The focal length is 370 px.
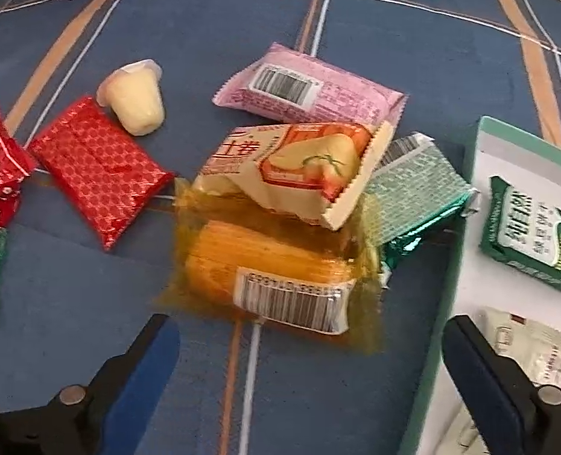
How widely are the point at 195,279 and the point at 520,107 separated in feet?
0.882

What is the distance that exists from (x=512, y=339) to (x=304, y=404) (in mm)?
110

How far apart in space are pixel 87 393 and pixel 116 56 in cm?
27.5

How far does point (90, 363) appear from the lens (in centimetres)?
17.3

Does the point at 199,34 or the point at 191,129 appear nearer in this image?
the point at 191,129

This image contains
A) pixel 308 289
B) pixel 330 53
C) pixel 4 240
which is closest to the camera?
pixel 308 289

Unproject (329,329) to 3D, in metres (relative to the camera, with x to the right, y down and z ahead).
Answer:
(0.020, 0.042, 0.149)

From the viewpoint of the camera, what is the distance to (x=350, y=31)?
265 mm

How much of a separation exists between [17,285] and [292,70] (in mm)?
216

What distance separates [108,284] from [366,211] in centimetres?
14.3

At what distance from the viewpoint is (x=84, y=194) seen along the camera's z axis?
0.203 meters

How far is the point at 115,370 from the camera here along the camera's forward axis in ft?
0.257

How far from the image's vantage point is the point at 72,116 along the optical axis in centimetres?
23.4

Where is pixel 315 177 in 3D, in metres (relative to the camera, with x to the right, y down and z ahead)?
(0.014, -0.020, 0.146)

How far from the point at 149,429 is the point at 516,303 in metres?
0.212

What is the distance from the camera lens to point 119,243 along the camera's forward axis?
19.9cm

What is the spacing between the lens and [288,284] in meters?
0.146

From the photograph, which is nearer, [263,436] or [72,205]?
[263,436]

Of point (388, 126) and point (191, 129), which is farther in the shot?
point (191, 129)

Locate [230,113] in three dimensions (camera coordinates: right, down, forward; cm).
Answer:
(-3.4, -7.4, 23.3)

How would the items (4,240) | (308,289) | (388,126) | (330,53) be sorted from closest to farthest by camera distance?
(308,289), (388,126), (4,240), (330,53)

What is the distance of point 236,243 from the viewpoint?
0.156m

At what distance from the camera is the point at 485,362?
76mm
